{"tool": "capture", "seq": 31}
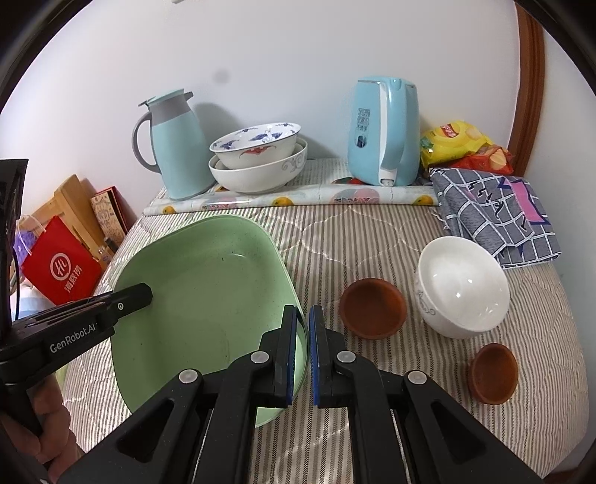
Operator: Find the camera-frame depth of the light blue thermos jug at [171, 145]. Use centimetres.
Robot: Approx. 36.8 centimetres.
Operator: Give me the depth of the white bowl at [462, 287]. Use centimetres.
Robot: Approx. 23.1 centimetres.
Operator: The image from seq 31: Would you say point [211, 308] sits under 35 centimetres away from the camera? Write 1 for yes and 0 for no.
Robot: 1
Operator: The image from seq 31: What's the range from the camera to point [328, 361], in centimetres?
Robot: Approx. 7.6 centimetres.
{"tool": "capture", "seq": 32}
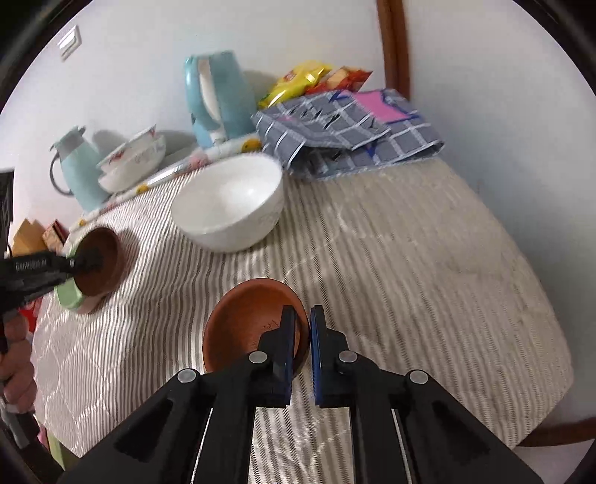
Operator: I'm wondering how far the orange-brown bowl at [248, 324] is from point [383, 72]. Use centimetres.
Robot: Approx. 66.2 centimetres.
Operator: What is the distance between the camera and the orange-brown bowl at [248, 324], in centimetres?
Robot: Approx. 13.8 centimetres.
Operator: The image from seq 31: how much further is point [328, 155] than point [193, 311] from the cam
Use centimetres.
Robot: Approx. 35.9 centimetres.
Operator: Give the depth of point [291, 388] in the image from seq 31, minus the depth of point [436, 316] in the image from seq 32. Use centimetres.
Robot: -9.2 centimetres.
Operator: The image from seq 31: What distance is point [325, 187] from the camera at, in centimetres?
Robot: Approx. 38.2 centimetres.
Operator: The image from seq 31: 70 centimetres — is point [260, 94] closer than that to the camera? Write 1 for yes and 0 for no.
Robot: 1
